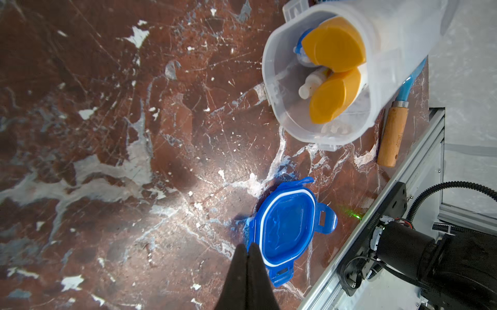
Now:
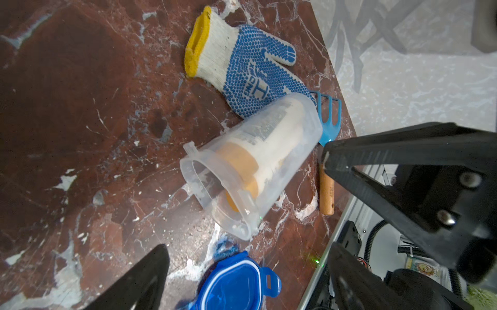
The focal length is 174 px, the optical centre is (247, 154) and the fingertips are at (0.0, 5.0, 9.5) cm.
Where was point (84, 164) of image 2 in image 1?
[157, 20]
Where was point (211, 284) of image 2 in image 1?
[271, 204]
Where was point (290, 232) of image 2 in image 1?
[345, 175]
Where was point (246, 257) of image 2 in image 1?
[304, 187]
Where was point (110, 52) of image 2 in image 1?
out of view
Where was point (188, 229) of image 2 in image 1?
[255, 139]
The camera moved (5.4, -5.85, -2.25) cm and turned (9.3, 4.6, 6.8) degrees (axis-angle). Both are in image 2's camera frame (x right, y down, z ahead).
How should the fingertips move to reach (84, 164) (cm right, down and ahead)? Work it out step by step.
Match in image 1: (157, 20)
Lens distortion: small
Corrected for the turn = (157, 20) rotated by (-9.3, -4.6, -6.8) degrees = (136, 67)
Parallax in y = 67 - 164 = -97 px
Pixels from centre = 67 - 154 = -87 px
Depth = (focal length * move down - pixels from centre * move ahead) / parallax = (174 * (-5.85) - (-87) * (-2.25)) / (-97) = (-1017.9 - 195.75) / (-97) = -1213.65 / (-97) = 12.5 cm
Right of the camera = (x - centre x) * depth / focal length = (84 - 247) * 12.5 / 174 = -11.7 cm
Down from the camera = (y - centre y) * depth / focal length = (164 - 154) * 12.5 / 174 = 0.7 cm
From the fingertips = (right, down, depth) - fingertips = (-11.7, 0.7, 12.5) - (0.0, 5.0, 9.5) = (-11.7, -4.3, 3.0) cm
Would the fingertips close on that exact spot? no
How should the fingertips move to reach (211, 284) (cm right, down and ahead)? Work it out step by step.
Match in image 1: (271, 204)
Lens distortion: small
Corrected for the turn = (271, 204) rotated by (-9.3, -4.6, -6.8) degrees = (266, 233)
Parallax in x = 266 - 211 = 55 px
Pixels from centre = 266 - 247 = 19 px
Depth = (focal length * move right - pixels from centre * move ahead) / parallax = (174 * 5.4 - 19 * (-2.25)) / 55 = (939.6 - (-42.75)) / 55 = 982.35 / 55 = 17.9 cm
Right of the camera: about -3.7 cm
Down from the camera: about 12.6 cm
From the fingertips = (right, down, depth) - fingertips = (-3.7, 12.6, 17.9) - (0.0, 5.0, 9.5) = (-3.7, 7.6, 8.4) cm
Would the fingertips close on that exact spot? no
